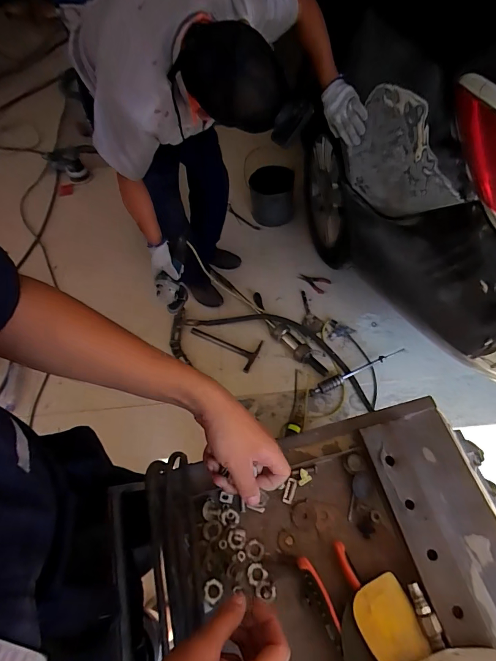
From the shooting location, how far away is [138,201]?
1.139m

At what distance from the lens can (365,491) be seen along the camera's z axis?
0.441 metres

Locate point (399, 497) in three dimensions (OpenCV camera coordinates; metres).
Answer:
(0.174, 0.192, 0.417)

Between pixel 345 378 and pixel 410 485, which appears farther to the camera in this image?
pixel 345 378

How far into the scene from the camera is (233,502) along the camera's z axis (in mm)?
451

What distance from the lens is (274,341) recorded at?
155.3cm

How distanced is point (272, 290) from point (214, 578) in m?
1.418

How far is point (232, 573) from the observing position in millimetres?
407

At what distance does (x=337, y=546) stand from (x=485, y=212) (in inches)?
29.20

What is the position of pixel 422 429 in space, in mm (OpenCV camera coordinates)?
(231, 131, 481)

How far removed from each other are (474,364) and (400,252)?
0.384 meters

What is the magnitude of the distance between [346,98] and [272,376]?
39.76 inches

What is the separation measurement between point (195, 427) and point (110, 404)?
358 mm

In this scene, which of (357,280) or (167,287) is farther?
(357,280)

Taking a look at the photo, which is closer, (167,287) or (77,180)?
(167,287)

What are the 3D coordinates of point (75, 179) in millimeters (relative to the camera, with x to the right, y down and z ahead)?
(-1084, -949, 2290)

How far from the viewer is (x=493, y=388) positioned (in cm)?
142.8

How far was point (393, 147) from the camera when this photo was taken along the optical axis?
3.133 feet

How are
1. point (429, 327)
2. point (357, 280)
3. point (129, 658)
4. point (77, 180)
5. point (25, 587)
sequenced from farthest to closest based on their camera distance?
1. point (77, 180)
2. point (357, 280)
3. point (429, 327)
4. point (129, 658)
5. point (25, 587)

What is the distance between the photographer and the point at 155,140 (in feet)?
2.947

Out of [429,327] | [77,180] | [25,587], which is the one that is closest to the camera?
[25,587]

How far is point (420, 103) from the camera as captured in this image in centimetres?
84.9

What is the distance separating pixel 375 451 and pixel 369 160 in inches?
35.50
